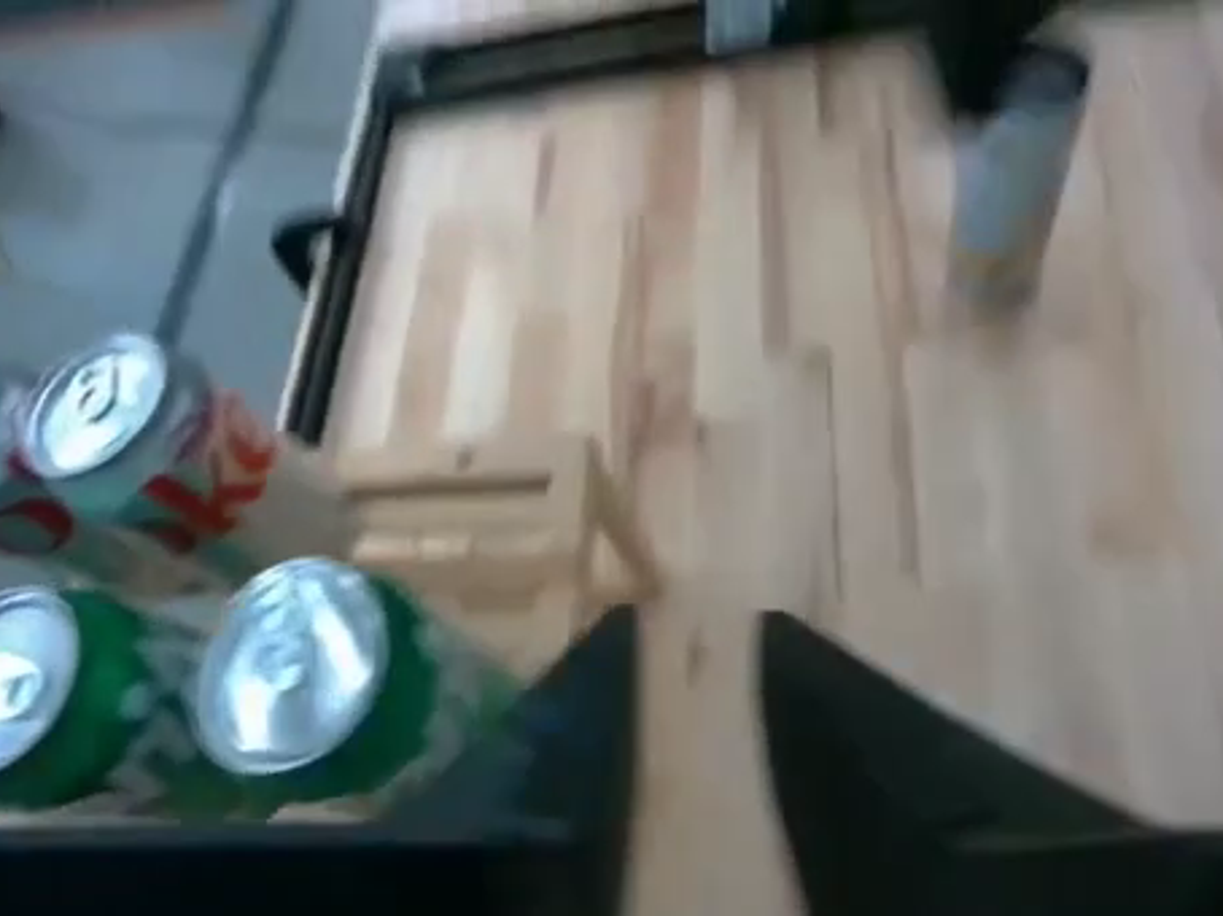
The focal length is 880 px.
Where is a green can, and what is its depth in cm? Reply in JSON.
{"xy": [47, 712], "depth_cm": 23.2}
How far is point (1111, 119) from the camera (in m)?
0.58
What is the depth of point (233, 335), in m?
1.86
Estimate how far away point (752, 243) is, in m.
0.61
